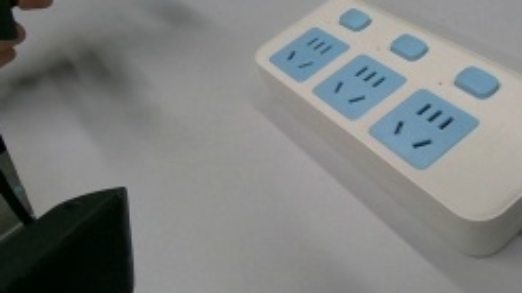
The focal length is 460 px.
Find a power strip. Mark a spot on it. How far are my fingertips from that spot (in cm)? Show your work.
Where the fingertips would meet: pixel (341, 194), depth ≈ 11.2 cm
Power strip: pixel (425, 122), depth ≈ 19.5 cm
Forward = object depth - fingertip depth = 19.5 - 11.2 = 8.3 cm
Right of the fingertips ≈ 4.2 cm
Down from the fingertips ≈ -2.6 cm
Straight-line distance = sqrt(forward^2 + right^2 + down^2) = sqrt(8.3^2 + 4.2^2 + (-2.6)^2) = 9.7 cm
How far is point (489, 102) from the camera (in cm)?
19.1
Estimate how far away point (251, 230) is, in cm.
22.4
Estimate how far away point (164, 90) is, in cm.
32.0
